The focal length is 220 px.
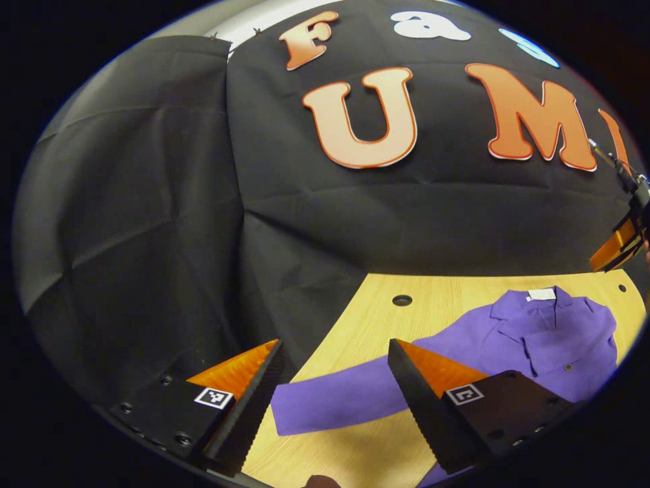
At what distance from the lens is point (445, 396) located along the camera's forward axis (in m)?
0.06

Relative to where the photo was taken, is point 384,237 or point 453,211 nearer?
point 453,211

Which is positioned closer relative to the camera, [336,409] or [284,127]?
[336,409]

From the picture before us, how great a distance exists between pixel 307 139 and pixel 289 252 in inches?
20.32

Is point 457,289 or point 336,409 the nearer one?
point 336,409

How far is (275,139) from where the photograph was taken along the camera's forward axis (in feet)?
2.35

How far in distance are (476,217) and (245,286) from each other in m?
0.90

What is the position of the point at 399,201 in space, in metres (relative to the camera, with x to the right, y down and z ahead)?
(0.223, -0.146, 0.617)

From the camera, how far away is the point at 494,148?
0.37 m

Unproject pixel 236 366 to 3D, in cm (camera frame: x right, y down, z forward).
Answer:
(-5.5, 8.3, 10.4)

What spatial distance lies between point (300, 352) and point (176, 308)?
24.22 inches

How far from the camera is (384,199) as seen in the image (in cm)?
63.8

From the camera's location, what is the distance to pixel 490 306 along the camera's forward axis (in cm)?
40.4

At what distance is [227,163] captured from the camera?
0.81 m

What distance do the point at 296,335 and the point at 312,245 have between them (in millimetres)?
473

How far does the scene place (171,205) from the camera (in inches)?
22.74

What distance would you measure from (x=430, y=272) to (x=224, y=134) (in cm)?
105.0

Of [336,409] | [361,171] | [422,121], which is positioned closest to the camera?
[336,409]

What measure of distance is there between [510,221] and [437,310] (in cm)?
36.6

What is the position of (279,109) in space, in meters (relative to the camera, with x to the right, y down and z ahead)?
(-0.172, -0.562, 0.643)

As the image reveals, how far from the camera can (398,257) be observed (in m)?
0.72

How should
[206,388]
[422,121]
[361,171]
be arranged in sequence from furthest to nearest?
[361,171] > [422,121] > [206,388]

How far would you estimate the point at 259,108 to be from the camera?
2.201ft
